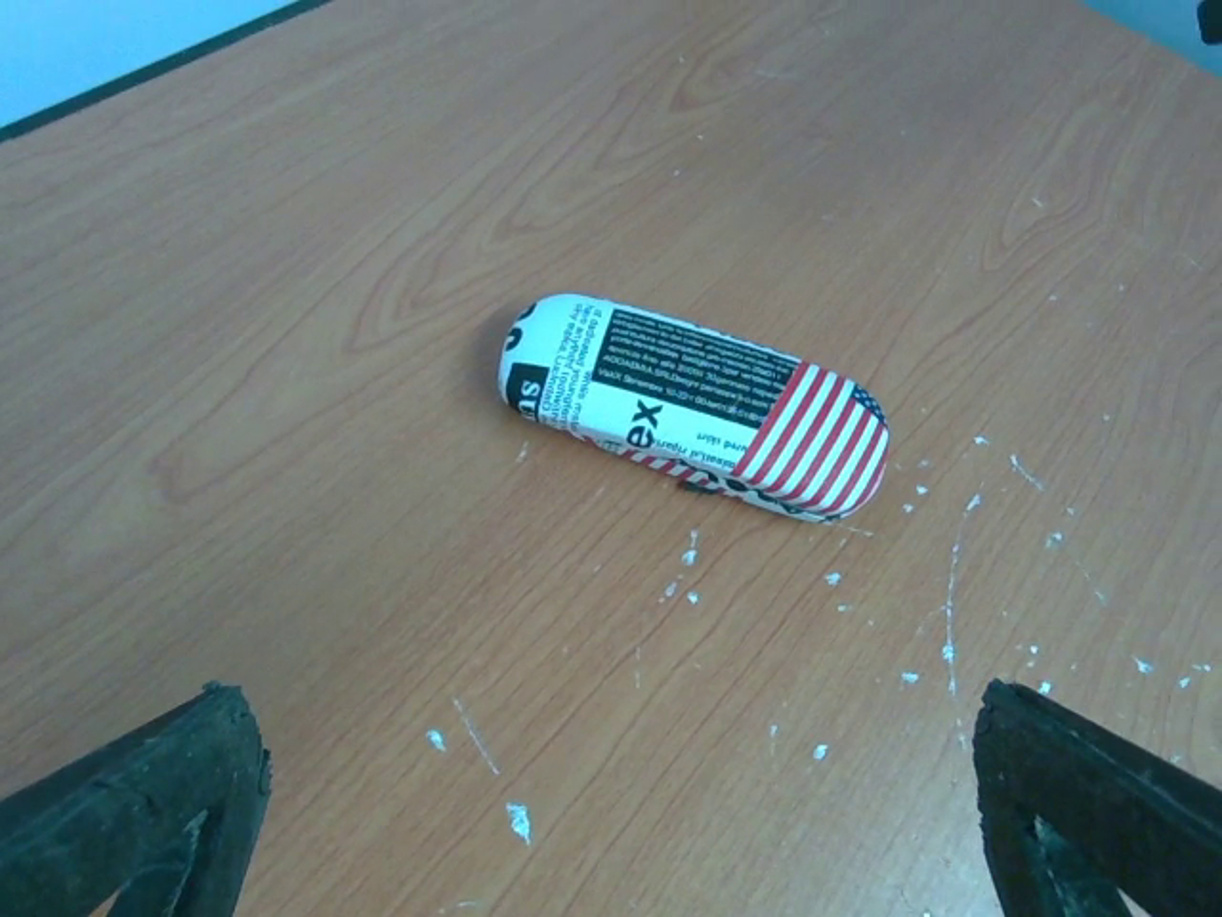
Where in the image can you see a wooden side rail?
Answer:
can't see any wooden side rail
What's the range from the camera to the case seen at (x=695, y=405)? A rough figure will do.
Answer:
approx. 29 cm
